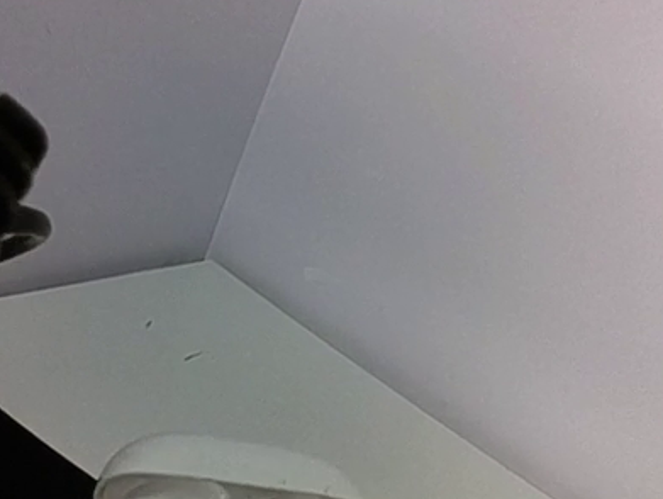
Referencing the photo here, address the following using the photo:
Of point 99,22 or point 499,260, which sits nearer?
point 99,22

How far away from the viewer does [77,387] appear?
45.8 centimetres

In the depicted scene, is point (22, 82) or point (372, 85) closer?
point (22, 82)

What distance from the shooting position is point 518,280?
61.6 cm

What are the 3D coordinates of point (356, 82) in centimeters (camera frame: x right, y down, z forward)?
(3.2, -20.0, 68.0)

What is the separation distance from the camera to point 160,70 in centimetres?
57.8

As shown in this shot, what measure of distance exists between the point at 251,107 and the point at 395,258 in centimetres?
27.0

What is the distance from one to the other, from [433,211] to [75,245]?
0.403m

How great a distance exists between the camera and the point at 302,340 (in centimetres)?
70.0

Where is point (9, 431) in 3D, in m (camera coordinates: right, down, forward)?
(-0.063, 0.036, 0.099)

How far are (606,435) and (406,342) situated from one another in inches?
10.33

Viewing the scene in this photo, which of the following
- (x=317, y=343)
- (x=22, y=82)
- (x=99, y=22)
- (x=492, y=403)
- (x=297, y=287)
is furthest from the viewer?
(x=297, y=287)

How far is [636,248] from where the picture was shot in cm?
54.8

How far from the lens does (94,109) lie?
533 millimetres

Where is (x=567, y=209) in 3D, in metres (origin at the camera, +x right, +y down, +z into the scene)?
(0.248, -0.042, 0.580)

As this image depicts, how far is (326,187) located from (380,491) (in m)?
0.372

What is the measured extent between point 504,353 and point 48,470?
1.946 feet

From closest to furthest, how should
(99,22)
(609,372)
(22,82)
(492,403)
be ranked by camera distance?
(22,82), (99,22), (609,372), (492,403)

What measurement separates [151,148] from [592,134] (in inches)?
18.79

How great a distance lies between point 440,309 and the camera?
66.6 centimetres

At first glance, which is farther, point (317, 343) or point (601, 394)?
point (317, 343)

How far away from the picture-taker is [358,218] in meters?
0.703

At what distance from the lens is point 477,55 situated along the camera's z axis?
0.604 metres
